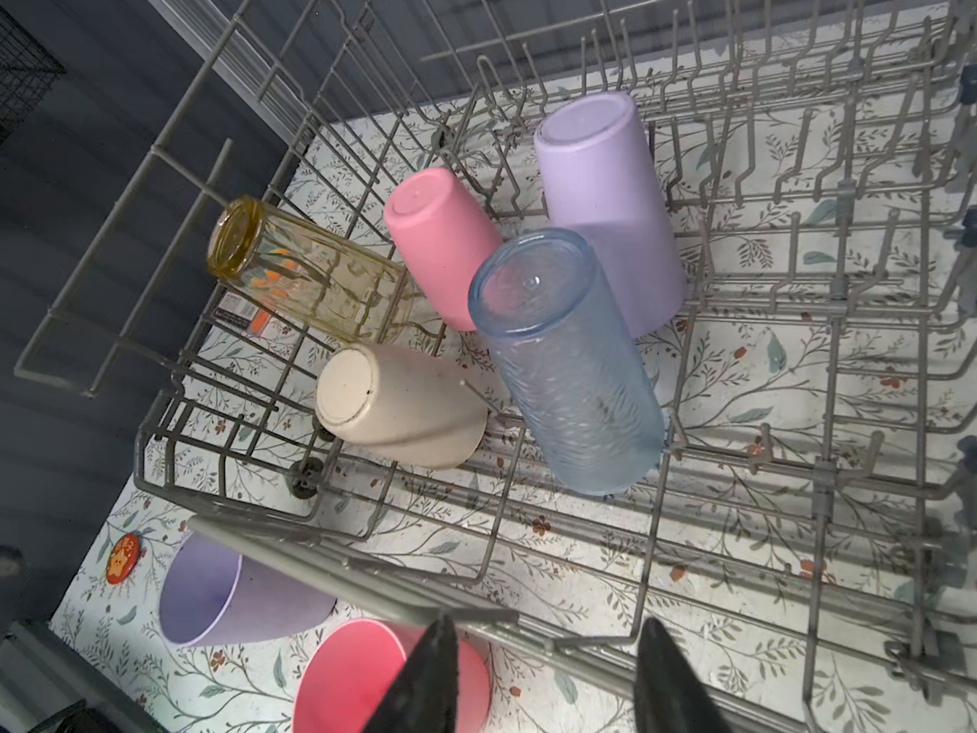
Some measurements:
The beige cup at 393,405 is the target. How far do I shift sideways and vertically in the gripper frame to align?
Go 8.9 centimetres left and 6.8 centimetres down.
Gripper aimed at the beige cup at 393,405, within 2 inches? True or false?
False.
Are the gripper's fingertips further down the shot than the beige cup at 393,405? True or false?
True.
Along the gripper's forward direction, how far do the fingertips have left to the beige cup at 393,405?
19.4 centimetres or so.
